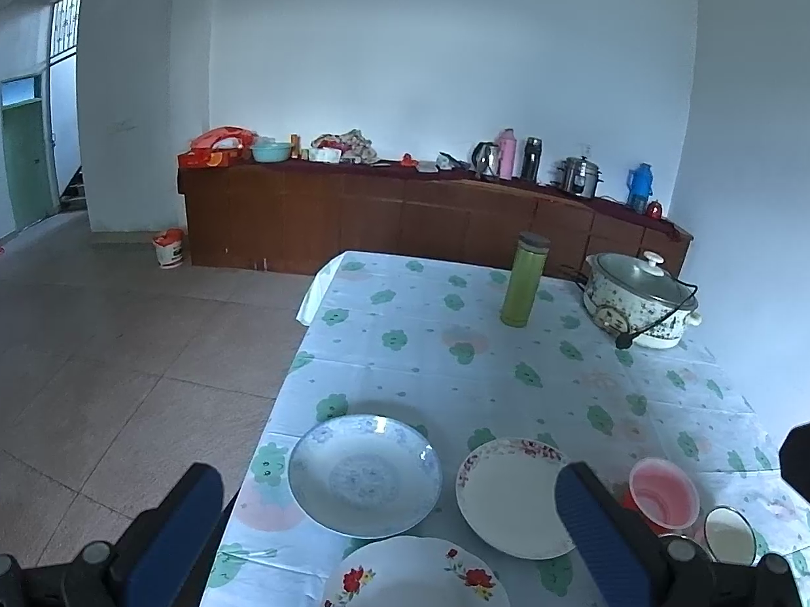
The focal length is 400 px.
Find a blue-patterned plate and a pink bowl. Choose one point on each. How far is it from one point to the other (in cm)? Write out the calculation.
Blue-patterned plate: at (365, 476), depth ≈ 46.9 cm
Pink bowl: at (665, 492), depth ≈ 43.8 cm
Gap across the image ≈ 41.8 cm
Depth gap = 46.9 − 43.8 = 3.1 cm
Distance = √(gap across the image² + depth gap²) = √(41.8² + 3.1²) = 41.9 cm
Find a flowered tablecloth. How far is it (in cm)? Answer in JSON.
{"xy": [464, 363], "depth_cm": 67.6}
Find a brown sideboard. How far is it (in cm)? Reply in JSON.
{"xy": [399, 212], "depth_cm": 244.0}
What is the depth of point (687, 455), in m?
0.52
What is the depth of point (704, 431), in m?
0.56
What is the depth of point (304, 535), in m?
0.40
